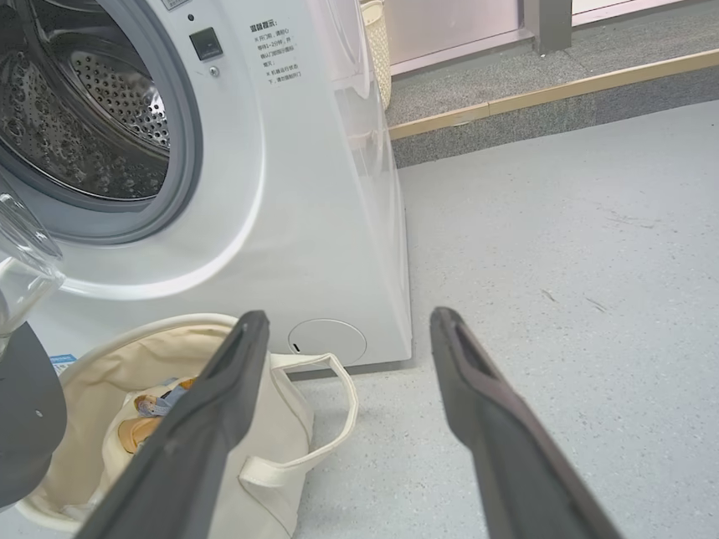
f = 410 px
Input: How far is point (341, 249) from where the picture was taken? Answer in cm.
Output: I'd estimate 47.7 cm.
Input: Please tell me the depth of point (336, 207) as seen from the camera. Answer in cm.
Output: Close to 43.6 cm.
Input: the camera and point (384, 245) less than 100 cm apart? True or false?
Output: true
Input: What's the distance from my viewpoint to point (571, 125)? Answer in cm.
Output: The camera is 100.8 cm from point (571, 125).
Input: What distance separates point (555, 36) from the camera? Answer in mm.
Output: Looks like 1073 mm.
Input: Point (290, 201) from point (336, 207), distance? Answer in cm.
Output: My estimate is 4.9 cm.
